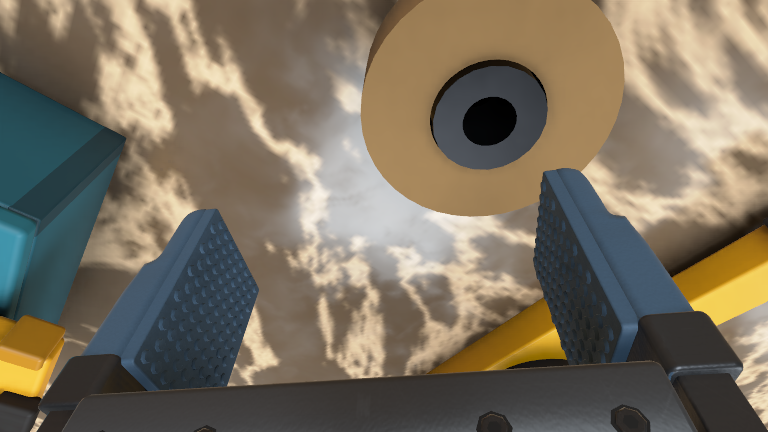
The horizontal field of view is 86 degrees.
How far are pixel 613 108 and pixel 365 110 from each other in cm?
10.1

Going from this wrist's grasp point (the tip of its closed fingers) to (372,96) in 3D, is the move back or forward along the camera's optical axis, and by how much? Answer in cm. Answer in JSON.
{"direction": "forward", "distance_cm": 3.6}

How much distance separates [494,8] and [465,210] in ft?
0.298

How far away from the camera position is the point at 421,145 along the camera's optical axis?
0.181 m

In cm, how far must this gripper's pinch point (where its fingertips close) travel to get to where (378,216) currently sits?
12.1

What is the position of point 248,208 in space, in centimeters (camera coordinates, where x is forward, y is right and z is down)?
(25.0, -8.2, -0.5)

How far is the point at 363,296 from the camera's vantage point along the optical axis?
0.299 meters

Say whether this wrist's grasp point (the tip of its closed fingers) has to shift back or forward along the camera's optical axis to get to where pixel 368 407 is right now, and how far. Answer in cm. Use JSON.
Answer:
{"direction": "back", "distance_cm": 6.9}

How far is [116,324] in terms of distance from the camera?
0.092 m

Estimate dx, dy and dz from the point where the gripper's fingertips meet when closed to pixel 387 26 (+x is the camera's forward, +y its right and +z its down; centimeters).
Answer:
(3.1, 0.2, -8.1)

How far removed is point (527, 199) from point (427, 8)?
0.099m

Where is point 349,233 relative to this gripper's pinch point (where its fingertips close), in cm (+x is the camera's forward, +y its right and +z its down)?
(13.0, -2.1, 0.4)

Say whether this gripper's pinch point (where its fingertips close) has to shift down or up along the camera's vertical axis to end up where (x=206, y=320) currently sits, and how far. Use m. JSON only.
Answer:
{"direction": "down", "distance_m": 0.022}

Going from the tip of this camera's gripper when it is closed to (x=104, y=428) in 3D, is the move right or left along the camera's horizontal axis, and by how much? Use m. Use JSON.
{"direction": "left", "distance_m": 0.044}

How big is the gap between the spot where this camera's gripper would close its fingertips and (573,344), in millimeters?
61

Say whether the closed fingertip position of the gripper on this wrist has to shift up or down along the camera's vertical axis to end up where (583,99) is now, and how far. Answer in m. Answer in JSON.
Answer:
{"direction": "up", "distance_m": 0.054}

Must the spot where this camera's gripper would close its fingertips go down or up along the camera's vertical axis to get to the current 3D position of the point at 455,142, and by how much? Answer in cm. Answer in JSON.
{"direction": "up", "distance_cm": 3.8}

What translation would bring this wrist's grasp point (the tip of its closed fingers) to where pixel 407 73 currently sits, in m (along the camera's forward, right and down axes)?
(0.030, 0.010, -0.062)

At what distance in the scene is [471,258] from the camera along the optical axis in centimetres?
27.2

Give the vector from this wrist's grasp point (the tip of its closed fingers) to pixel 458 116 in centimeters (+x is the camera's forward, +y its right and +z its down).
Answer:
(3.6, 3.1, -4.7)
